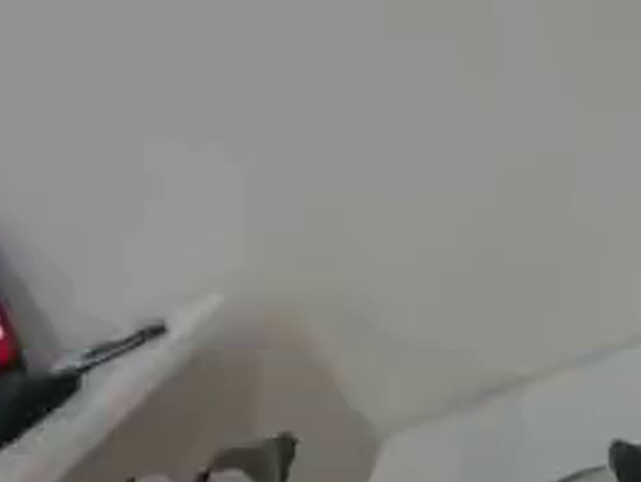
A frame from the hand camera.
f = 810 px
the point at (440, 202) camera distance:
742 millimeters
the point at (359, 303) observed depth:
797 millimeters
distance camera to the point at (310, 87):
741 millimeters
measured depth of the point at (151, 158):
805 millimeters
